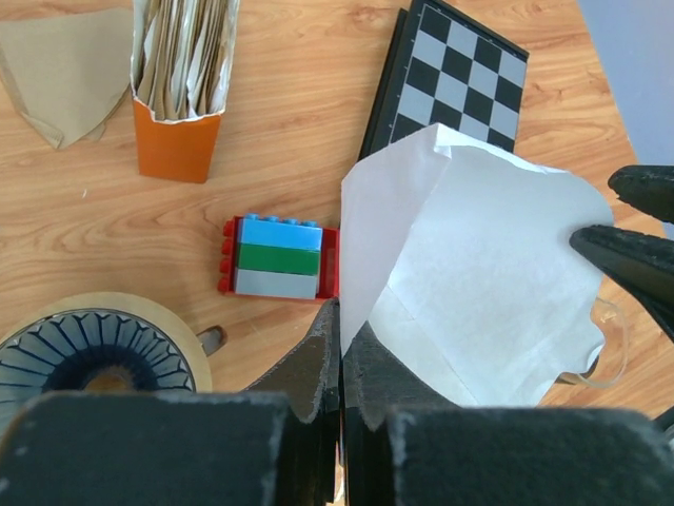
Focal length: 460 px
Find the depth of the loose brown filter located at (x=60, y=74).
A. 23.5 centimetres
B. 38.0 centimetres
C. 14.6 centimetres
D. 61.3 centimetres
B

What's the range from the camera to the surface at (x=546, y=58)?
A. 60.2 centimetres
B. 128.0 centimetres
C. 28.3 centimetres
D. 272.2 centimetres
A

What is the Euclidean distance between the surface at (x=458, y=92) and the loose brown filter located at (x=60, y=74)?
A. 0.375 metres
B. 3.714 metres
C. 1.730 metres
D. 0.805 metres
A

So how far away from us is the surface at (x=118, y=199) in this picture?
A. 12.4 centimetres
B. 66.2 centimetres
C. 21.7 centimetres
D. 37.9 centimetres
D

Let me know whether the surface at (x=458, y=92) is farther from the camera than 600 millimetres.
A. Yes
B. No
B

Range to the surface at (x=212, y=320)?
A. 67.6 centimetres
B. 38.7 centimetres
B

